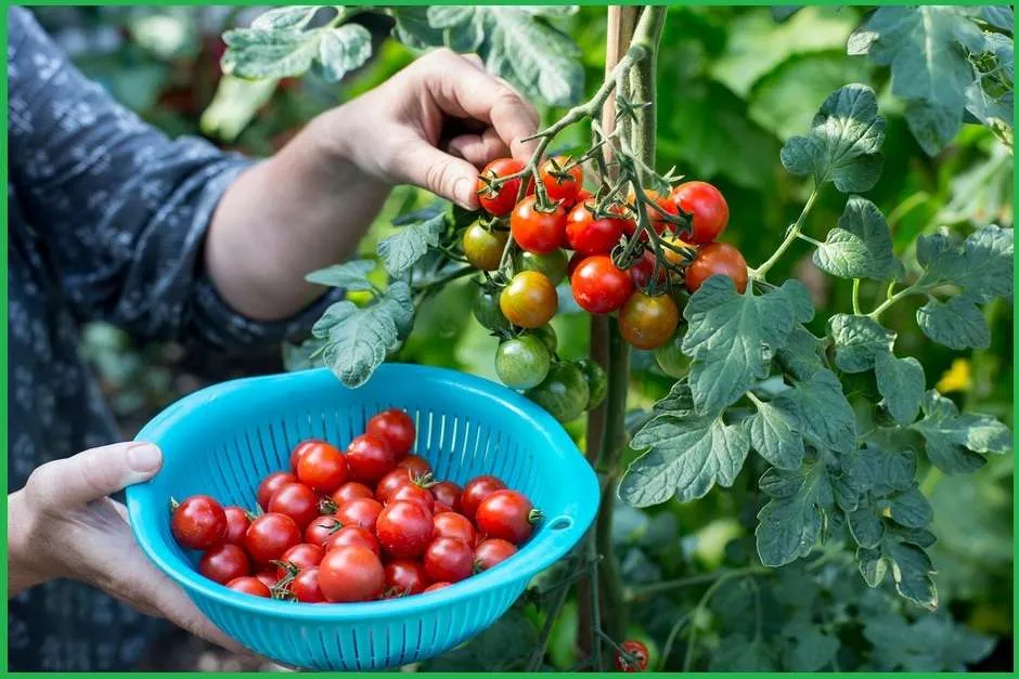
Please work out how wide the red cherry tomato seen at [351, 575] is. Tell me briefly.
Close to 33 mm.

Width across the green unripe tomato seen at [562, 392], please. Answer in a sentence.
I'd say 32 mm.

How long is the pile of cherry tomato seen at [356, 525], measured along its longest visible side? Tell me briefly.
Somewhere around 193 mm.

